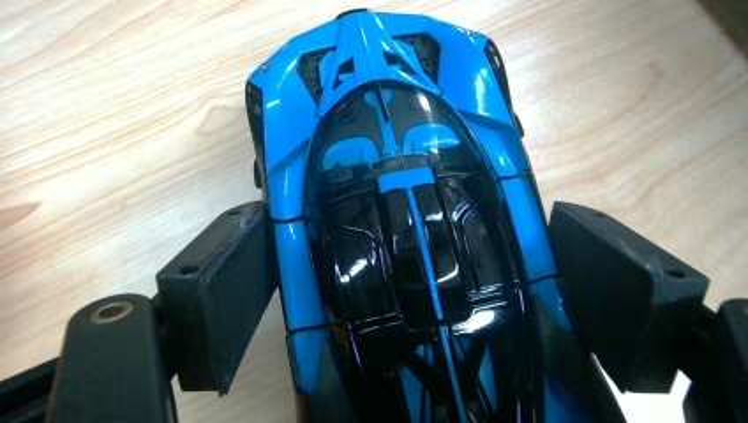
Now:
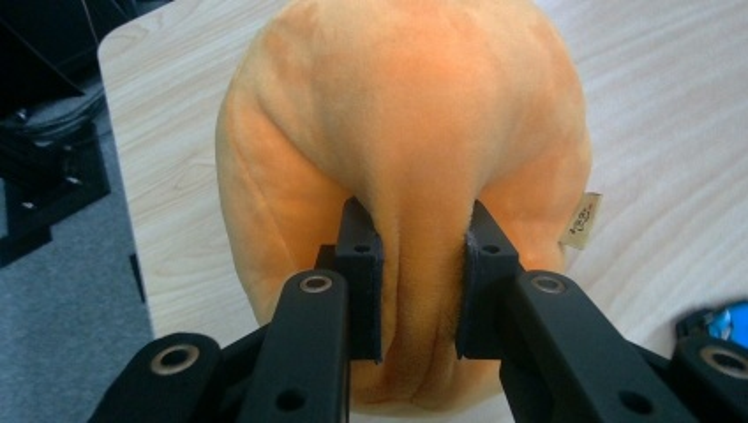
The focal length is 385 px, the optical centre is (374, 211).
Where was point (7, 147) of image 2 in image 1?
out of view
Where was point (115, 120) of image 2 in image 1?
out of view
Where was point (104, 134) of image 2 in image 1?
out of view
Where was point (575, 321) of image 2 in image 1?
on the gripper
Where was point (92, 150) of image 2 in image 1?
out of view
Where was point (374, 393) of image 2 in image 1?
out of view
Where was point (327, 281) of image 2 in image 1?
on the gripper
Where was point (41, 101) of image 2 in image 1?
out of view
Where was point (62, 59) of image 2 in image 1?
out of view
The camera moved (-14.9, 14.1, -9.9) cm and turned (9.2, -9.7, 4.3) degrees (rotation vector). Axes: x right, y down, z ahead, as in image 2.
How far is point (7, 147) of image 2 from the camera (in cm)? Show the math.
In image 1: out of view, so can't triangulate
Depth by eye ≈ 98.3 cm
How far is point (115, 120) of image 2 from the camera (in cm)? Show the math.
In image 1: out of view, so can't triangulate
Depth by eye ≈ 28.7 cm
